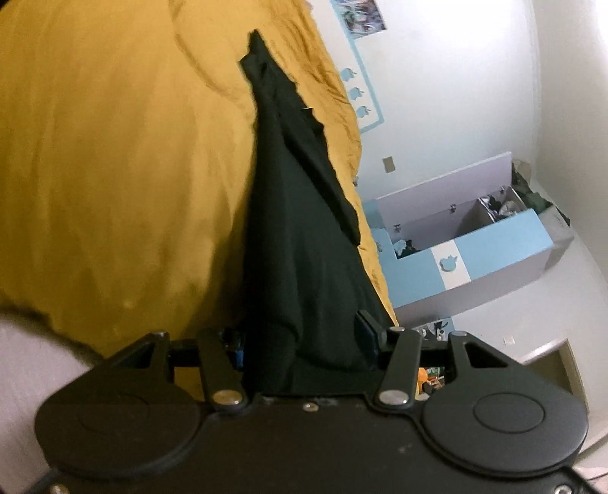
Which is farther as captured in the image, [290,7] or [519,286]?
[519,286]

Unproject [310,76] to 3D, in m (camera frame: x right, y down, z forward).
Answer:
(-0.011, -1.010, 1.460)

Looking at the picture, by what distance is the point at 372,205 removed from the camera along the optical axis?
2.562m

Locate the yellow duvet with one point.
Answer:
(113, 171)

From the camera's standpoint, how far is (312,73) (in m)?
1.454

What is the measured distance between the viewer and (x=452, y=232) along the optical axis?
97.36 inches

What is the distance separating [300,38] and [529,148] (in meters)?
2.619

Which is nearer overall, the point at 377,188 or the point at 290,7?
the point at 290,7

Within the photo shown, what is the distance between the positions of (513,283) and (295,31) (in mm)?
2429

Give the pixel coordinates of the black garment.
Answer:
(304, 236)

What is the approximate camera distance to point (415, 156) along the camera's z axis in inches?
93.01

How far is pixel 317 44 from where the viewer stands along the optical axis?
136.4 centimetres

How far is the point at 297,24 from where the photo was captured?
1198mm

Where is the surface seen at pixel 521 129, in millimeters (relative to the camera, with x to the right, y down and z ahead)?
(2121, -1193, 2084)

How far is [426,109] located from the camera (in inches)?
79.73

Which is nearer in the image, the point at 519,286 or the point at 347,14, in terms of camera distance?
the point at 347,14

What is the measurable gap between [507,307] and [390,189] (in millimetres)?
1586

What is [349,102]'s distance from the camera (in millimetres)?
1803

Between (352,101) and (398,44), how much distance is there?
24.02 inches
